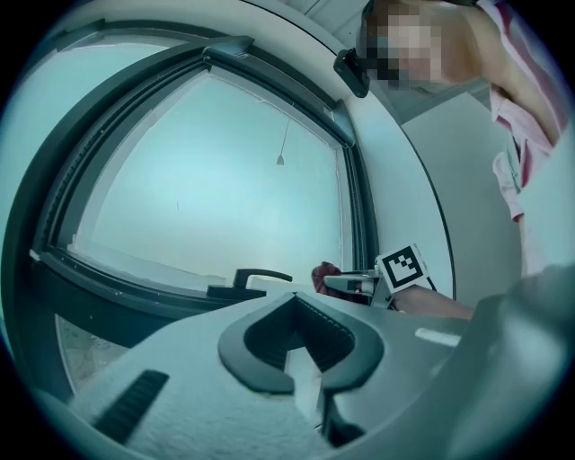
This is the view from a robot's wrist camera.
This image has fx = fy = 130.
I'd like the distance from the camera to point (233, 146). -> Looks like 34.2 cm.
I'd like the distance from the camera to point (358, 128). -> Looks like 70.8 cm.
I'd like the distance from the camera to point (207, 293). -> Looks like 21.0 cm.
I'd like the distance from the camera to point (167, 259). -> Looks like 20.6 cm.
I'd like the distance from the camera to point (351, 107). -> Looks like 80.4 cm.
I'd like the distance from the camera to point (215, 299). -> Looks like 20.2 cm.
